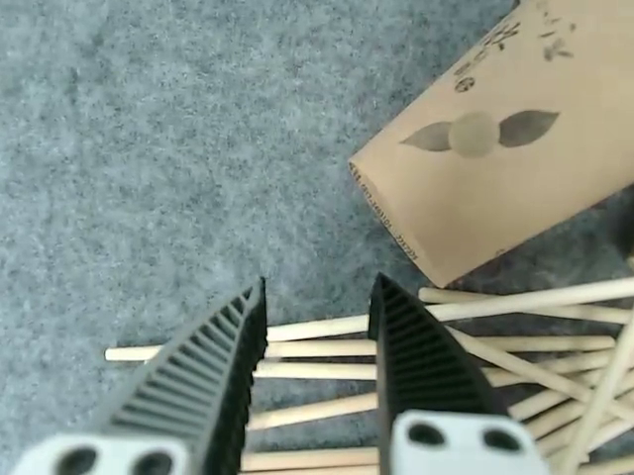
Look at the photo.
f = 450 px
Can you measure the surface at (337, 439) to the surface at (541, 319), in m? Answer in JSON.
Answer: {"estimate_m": 0.085}
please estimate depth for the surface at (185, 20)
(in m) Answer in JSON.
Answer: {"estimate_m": 0.152}
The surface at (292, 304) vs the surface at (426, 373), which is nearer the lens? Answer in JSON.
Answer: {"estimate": "surface at (426, 373)"}
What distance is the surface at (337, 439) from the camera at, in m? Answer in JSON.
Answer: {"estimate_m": 0.162}
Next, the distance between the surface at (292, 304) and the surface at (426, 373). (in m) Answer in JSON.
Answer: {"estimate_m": 0.073}
